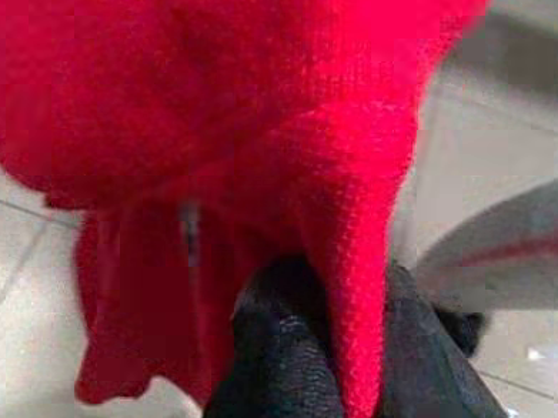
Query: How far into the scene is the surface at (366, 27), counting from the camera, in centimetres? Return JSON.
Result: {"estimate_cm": 7.2}
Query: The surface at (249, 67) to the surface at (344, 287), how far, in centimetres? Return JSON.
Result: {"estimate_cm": 3.0}
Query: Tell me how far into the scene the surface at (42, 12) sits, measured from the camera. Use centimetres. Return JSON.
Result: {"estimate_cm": 8.5}
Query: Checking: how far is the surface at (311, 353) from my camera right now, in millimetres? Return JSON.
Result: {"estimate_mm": 63}
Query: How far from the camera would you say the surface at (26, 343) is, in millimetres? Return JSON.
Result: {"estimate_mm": 808}
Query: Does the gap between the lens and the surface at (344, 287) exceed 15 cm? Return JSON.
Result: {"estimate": false}
